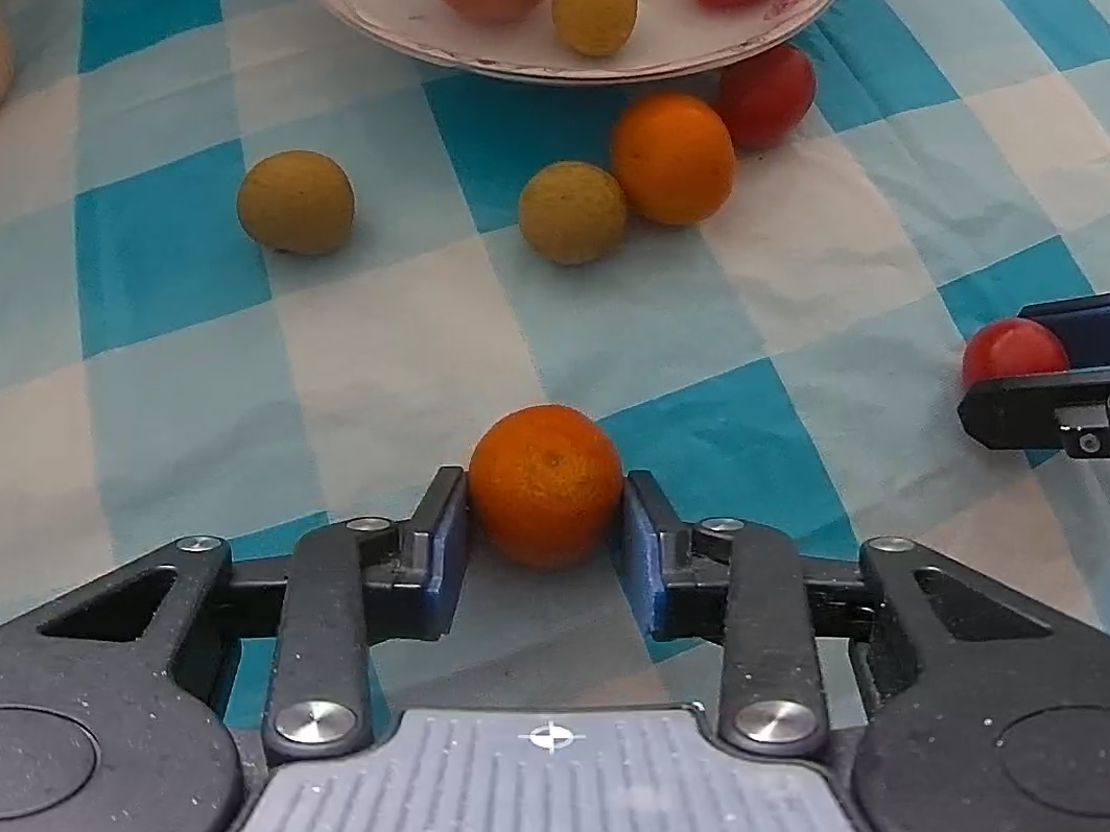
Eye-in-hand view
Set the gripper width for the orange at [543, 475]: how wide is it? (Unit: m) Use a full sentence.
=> The orange at [543, 475] is roughly 0.029 meters across.
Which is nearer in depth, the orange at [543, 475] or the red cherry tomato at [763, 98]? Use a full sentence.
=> Of the orange at [543, 475] and the red cherry tomato at [763, 98], the camera is closer to the orange.
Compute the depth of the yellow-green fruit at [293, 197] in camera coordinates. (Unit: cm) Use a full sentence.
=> Seen from the camera, the yellow-green fruit at [293, 197] lies at a depth of 18.3 centimeters.
